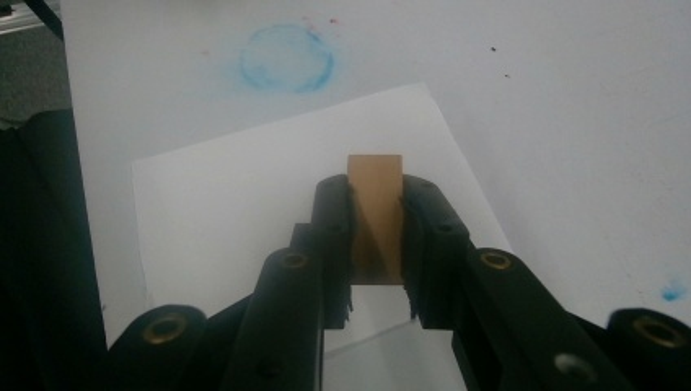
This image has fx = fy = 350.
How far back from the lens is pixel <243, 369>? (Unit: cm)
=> 5.0 cm
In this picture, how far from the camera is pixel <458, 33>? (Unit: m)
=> 0.195 m
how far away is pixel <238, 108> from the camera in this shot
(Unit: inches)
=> 6.8 in
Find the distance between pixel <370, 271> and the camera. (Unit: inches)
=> 3.9 in
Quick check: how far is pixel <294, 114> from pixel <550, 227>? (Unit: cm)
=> 13.0 cm
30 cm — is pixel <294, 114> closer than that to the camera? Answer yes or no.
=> Yes
